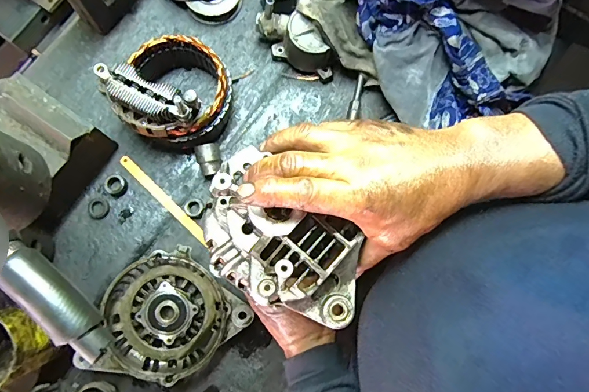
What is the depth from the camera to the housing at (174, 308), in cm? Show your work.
Edges: (73, 364), (190, 249)
Real span across the view ≈ 19.6 cm
Span in the image = sqrt((190 - 73)^2 + (364 - 249)^2) = 164 px
Focal length ≈ 380 px
Distance from the camera = focal length * real span / span in the image = 380 * 19.6 / 164 = 45.4 cm
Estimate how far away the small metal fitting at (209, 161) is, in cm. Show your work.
Edges: (208, 142), (208, 179)
Real span across the view ≈ 4.7 cm
Span in the image = 179 - 142 = 37 px
Distance from the camera = focal length * real span / span in the image = 380 * 4.7 / 37 = 48.3 cm
